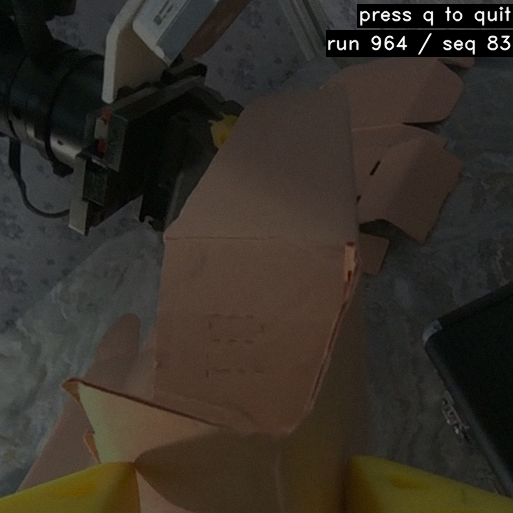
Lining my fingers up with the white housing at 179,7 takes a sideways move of 0.9 inches to the left.
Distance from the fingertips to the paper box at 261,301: 1.3 inches.
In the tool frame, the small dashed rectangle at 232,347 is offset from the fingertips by 0.1 inches to the left, 0.9 inches up and 0.3 inches forward.
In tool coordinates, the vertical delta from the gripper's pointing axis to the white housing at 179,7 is 3.3 inches up.
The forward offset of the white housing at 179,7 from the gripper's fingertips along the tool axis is 6.1 inches.
